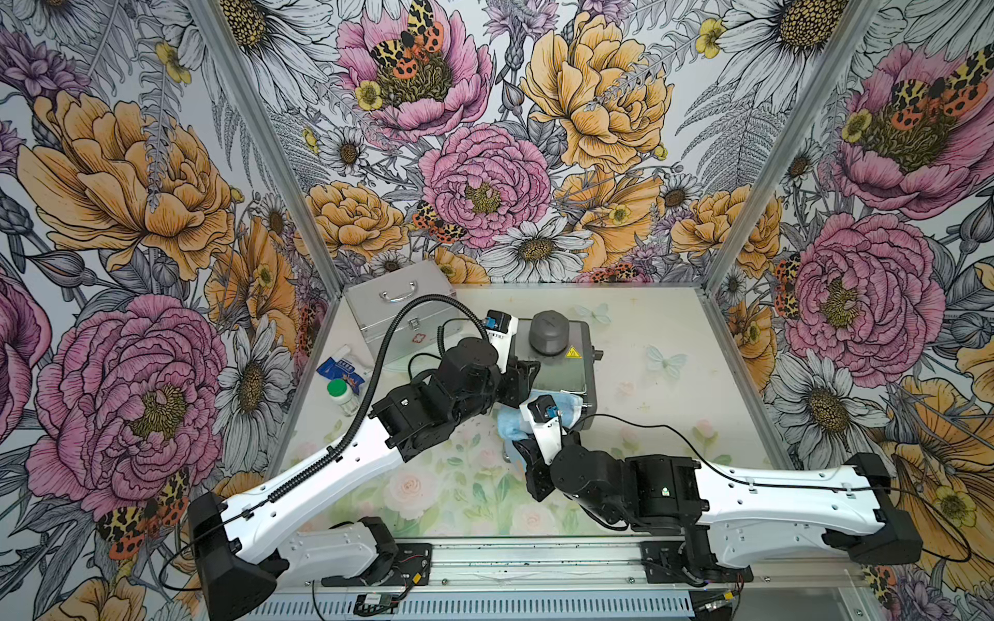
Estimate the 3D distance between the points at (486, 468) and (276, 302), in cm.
64.7
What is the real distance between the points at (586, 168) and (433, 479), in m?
0.819
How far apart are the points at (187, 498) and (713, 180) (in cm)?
132.0
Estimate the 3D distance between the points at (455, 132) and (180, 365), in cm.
71.7
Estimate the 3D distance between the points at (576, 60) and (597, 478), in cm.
80.1
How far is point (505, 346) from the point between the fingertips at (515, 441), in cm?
17.1
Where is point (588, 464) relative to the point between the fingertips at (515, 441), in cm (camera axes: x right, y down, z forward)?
8.0, -3.5, -20.3
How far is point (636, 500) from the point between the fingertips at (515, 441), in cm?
22.8
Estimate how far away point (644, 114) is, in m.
0.885
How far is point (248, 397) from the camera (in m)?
0.857
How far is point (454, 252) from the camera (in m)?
1.181
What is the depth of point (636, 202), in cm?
105.0
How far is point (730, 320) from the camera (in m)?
1.187
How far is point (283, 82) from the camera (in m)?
0.828
